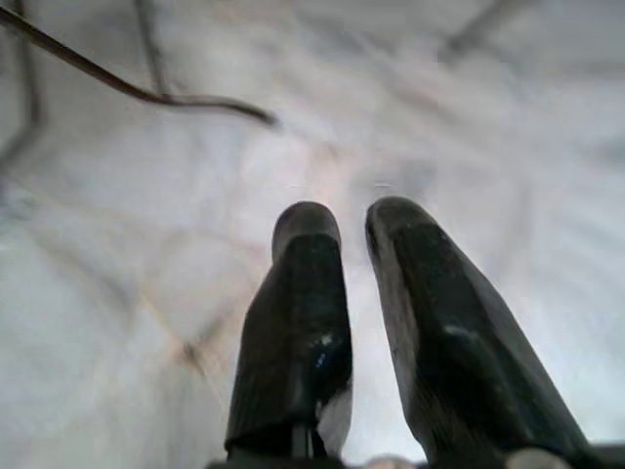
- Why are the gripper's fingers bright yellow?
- The gripper's fingers are not bright yellow; they are black.
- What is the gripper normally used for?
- It is used for grasping and holding objects.
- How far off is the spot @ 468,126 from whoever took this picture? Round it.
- The z-distance from the camera to the spot @ 468,126 is 84 cm.
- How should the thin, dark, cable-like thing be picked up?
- Pinch it gently between the fingertips and lift slowly, in case it is attached to something.
